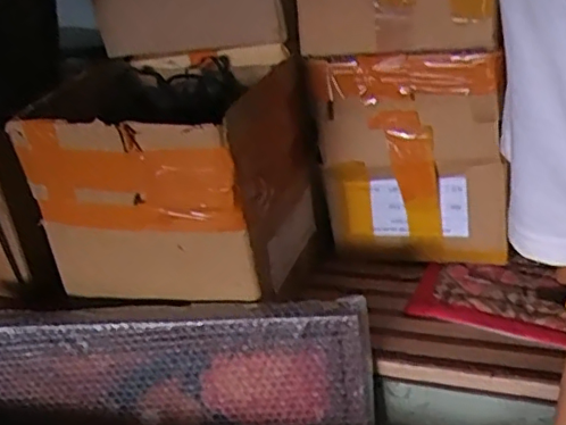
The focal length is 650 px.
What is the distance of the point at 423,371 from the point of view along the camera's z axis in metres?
0.75

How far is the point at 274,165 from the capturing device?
2.611ft

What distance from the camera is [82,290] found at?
0.88 metres

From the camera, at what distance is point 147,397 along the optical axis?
79.7 cm

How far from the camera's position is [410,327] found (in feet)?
2.66

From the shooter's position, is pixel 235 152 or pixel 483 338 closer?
pixel 235 152

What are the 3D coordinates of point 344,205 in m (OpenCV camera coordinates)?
(0.090, -0.011, 0.952)

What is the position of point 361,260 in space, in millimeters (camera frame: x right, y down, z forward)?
(119, 73, 980)

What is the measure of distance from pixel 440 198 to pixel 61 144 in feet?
1.59

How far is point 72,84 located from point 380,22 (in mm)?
419

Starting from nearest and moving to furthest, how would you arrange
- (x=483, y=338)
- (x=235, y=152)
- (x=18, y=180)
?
(x=235, y=152), (x=483, y=338), (x=18, y=180)

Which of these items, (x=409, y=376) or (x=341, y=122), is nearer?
(x=409, y=376)

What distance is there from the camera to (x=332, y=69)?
2.795 feet

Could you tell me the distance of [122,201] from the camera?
73.5cm

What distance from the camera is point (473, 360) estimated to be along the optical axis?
746 mm

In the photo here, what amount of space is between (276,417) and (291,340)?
108mm

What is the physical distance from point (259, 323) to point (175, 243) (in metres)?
0.13

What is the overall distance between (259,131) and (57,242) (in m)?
0.30

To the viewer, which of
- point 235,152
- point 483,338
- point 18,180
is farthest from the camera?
point 18,180

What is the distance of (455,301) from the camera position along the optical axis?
845 millimetres

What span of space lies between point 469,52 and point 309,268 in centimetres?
39.5

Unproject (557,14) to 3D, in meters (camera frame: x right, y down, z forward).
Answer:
(0.122, -0.088, 0.289)

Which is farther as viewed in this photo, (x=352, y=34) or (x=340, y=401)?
(x=352, y=34)
